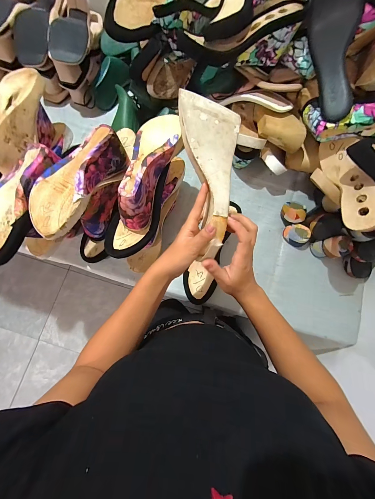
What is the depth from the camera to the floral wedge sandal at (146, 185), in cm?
40.8
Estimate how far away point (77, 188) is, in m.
0.35
